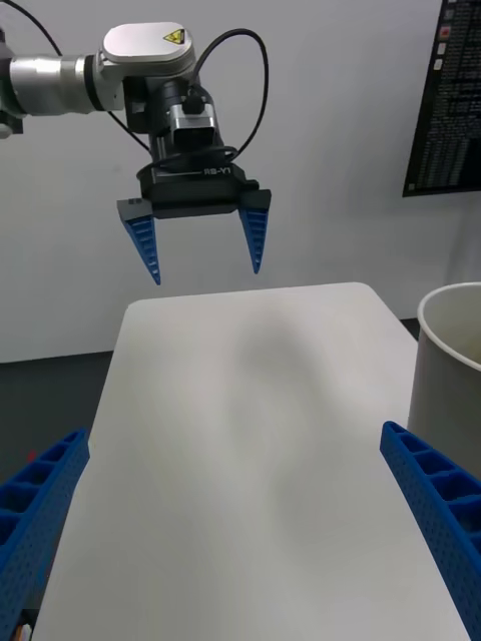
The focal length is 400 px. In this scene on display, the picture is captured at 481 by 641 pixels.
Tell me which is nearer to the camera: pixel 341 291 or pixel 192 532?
pixel 192 532

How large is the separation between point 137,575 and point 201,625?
0.09 meters

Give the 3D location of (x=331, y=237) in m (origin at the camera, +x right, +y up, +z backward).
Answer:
(0.445, 0.404, -1.854)

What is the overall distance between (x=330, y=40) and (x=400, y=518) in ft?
5.26

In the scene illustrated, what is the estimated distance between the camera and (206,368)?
740 mm

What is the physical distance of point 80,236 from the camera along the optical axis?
1666 mm

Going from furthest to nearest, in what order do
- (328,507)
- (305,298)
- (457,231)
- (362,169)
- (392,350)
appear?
(457,231)
(362,169)
(305,298)
(392,350)
(328,507)

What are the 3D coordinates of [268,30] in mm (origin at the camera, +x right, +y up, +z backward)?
(112, 1045, -1387)

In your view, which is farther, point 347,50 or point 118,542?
point 347,50

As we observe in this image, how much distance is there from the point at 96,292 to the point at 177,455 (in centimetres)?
140.0

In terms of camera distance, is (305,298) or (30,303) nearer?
(305,298)

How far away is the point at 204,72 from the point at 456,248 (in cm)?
145.1

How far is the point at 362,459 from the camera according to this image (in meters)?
0.55

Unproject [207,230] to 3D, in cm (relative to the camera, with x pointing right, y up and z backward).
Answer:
(-12.6, 41.0, -174.2)

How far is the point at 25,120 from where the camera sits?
1.41 metres

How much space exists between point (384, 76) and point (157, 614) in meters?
1.81

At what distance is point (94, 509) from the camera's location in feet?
1.62

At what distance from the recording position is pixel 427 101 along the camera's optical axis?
49.90 inches

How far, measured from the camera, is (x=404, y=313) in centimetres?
217.0

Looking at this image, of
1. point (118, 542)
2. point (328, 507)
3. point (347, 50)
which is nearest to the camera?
point (118, 542)

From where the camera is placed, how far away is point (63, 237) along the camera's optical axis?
65.24 inches

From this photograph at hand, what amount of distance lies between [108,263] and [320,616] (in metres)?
1.60

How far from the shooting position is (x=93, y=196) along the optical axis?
1592 mm
